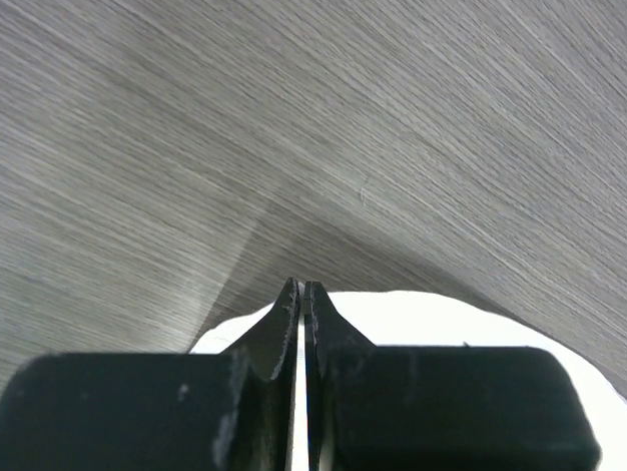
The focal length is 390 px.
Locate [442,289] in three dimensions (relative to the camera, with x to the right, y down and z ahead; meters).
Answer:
(0.079, 0.033, 0.241)

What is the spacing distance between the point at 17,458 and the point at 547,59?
25.1 cm

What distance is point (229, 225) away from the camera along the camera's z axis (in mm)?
200

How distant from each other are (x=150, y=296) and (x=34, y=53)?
0.119 m

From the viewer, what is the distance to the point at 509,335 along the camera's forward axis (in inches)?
10.45

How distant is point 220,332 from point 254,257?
0.162 ft

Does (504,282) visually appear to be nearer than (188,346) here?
No

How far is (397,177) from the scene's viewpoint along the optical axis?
210 mm

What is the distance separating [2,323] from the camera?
7.64 inches

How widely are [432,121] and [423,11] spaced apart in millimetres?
51

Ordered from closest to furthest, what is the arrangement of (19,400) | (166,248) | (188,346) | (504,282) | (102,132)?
(19,400), (102,132), (166,248), (188,346), (504,282)

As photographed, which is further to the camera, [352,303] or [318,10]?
[352,303]

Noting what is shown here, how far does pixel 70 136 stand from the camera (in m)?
0.172

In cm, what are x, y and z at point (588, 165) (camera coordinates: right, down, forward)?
(16.3, -4.1, 23.1)

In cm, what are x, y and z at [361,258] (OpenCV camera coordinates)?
(2.7, 1.3, 22.2)

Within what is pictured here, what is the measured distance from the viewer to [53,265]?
189 millimetres

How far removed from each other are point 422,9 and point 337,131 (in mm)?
68

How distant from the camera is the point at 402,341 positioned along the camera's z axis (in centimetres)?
24.7

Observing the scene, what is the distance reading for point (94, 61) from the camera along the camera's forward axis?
164mm

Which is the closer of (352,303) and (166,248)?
(166,248)

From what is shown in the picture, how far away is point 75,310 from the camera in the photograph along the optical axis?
0.200 meters

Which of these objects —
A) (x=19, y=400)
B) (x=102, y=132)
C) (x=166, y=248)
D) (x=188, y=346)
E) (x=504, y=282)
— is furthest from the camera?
(x=504, y=282)

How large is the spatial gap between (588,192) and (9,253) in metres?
0.318
